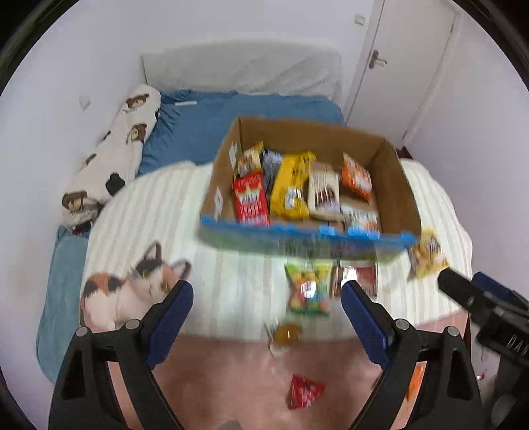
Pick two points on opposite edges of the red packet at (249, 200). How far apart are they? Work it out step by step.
Real span ≈ 5.5 cm
Edge pixels: (234, 203), (265, 198)
Span in the image = sqrt((265 - 234)^2 + (203 - 198)^2) = 31 px
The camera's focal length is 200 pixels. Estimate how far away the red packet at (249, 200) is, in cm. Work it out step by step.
Depth = focal length * real span / span in the image = 200 * 5.5 / 31 = 35.5 cm
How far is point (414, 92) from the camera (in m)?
1.325
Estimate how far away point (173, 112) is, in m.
1.056
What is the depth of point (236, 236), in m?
0.273
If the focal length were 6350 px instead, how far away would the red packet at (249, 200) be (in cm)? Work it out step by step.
Depth = focal length * real span / span in the image = 6350 * 5.5 / 31 = 1126.6 cm
